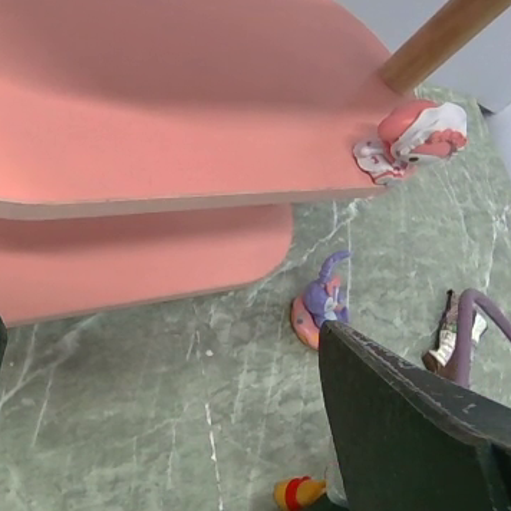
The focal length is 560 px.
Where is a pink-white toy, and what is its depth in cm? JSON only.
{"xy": [422, 132], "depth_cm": 31.4}
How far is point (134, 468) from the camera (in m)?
0.408
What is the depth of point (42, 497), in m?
0.372
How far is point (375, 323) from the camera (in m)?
0.588
